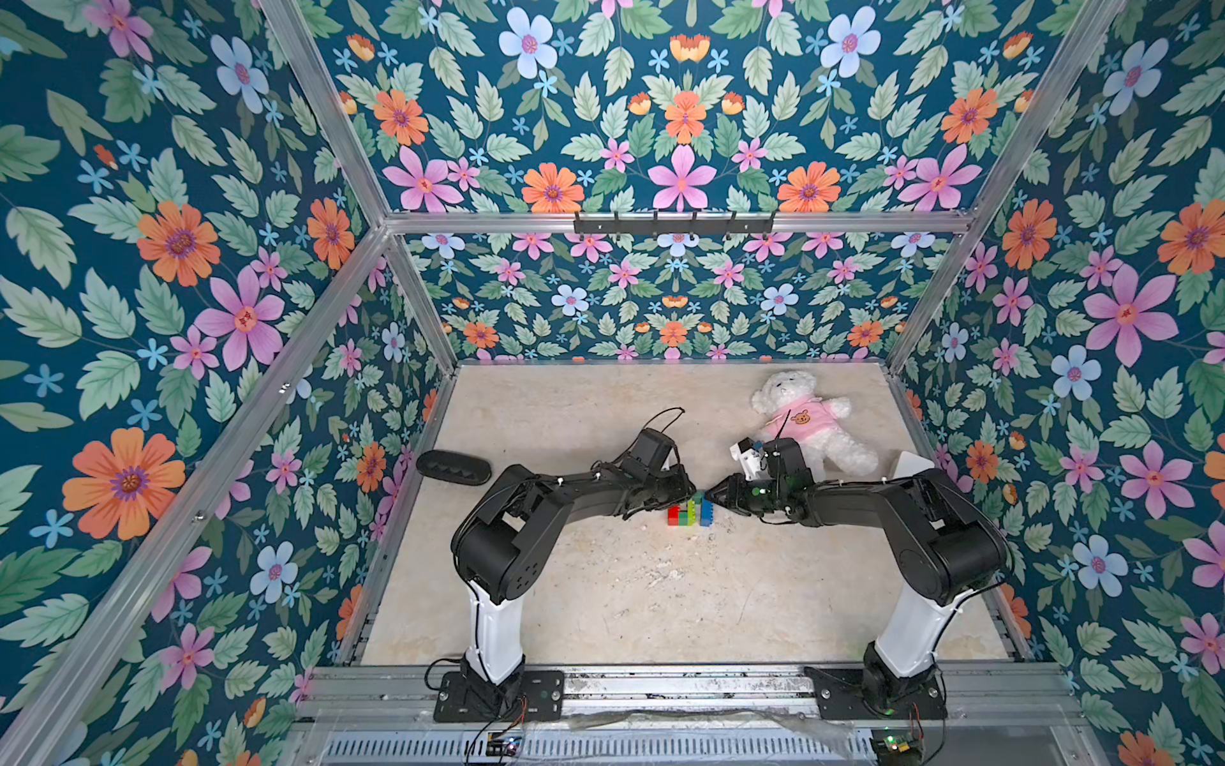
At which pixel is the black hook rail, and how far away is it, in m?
(582, 226), 0.929 m
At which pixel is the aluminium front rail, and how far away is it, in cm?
(343, 714), 73.9 cm
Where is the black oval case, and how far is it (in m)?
(459, 468), 0.985 m
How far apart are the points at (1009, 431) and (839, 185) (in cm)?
57.5
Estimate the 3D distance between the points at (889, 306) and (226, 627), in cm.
136.9
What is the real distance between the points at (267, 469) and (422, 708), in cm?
44.1
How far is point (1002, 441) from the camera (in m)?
0.908
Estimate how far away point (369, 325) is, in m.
0.940
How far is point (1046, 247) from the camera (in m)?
0.801
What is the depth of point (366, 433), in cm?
93.6
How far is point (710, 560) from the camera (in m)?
0.898
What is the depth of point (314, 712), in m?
0.744
